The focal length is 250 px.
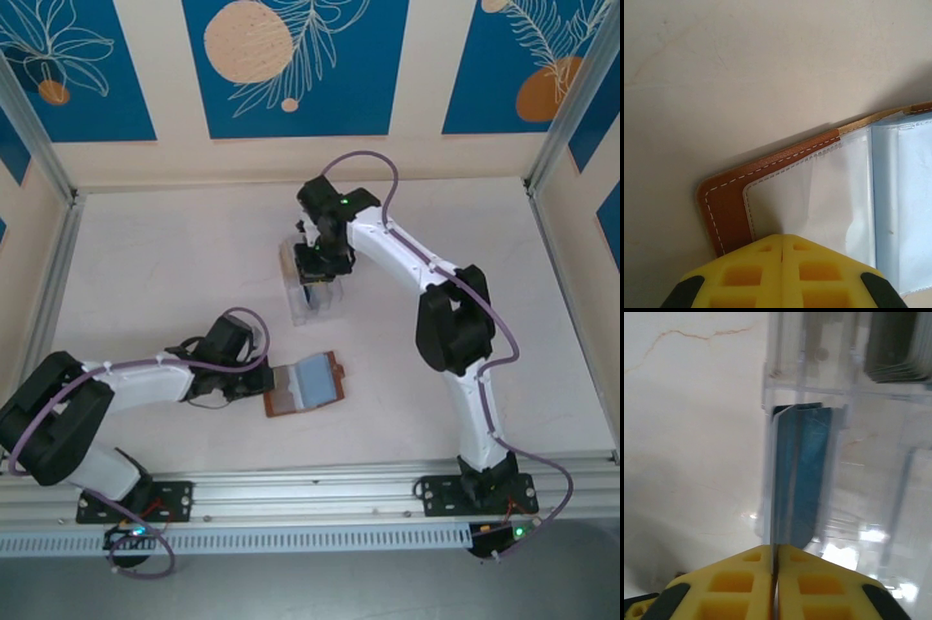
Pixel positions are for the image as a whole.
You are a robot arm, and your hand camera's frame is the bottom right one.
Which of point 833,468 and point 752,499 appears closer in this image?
point 833,468

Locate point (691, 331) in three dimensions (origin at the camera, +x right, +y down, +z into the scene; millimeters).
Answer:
(-62, -96, 177)

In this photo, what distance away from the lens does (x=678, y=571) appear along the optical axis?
25.2 cm

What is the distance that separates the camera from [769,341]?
0.164 meters

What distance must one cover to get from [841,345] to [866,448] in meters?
0.065

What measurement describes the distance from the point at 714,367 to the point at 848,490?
5.11 inches

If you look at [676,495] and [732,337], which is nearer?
[732,337]

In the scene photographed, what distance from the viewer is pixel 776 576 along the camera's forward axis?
73 millimetres

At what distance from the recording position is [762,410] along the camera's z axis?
17.9 centimetres

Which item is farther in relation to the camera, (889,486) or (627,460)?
(627,460)

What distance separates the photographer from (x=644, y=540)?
10.00 inches

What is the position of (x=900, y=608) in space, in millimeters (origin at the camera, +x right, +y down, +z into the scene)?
(27, 31, 55)

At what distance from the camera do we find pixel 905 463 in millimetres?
161

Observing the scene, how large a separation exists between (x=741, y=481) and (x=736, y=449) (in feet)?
0.086

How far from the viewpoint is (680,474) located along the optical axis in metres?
0.216

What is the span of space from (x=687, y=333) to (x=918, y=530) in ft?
0.693

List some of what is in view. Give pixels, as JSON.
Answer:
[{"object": "blue credit card", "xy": [802, 472]}, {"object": "clear rack", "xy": [888, 420]}]

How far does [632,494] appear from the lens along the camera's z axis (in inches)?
9.43
